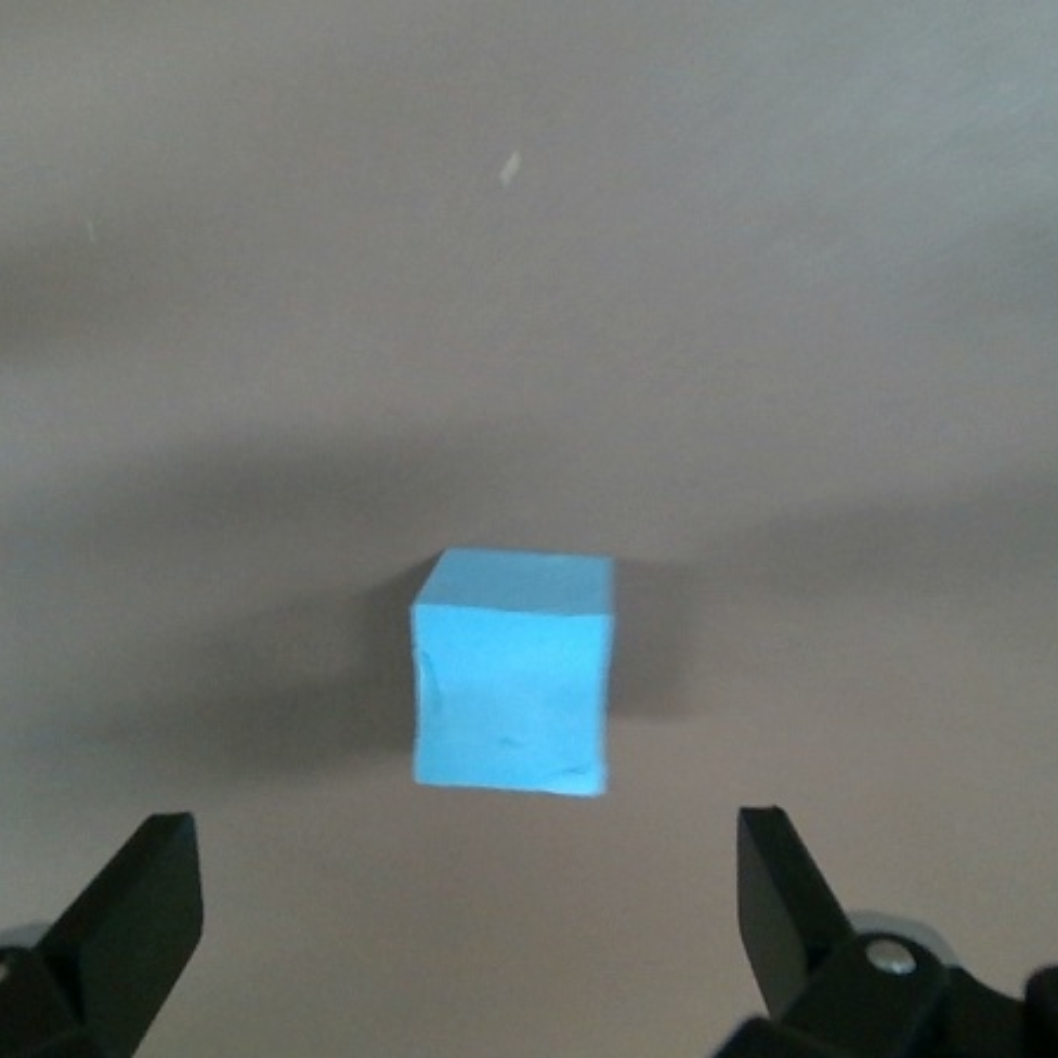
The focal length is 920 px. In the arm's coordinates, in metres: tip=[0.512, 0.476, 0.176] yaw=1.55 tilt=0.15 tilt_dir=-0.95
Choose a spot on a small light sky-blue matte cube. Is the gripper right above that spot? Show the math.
Small light sky-blue matte cube: at (511, 622)
Where the gripper would land: (533, 625)
Offset right in the image ≈ -0.006 m
Offset up in the image ≈ 0.001 m
Image right, in the arm's axes = (cos(yaw), sin(yaw)) = (cos(1.55), sin(1.55)) = (0.021, 1.000)
Image up, in the arm's axes = (-sin(yaw), cos(yaw)) = (-1.000, 0.021)
Move = offset right × image right + offset up × image up = -0.006 × (0.021, 1.000) + 0.001 × (-1.000, 0.021) = (-0.001, -0.006) m
Target = tip + move = (0.512, 0.476) + (-0.001, -0.006) = (0.511, 0.470) m
Distance to move = √((-0.001)² + (-0.006)²) = 0.006 m
Lined up (within 0.02 m)? 0.006 < 0.02, so yes
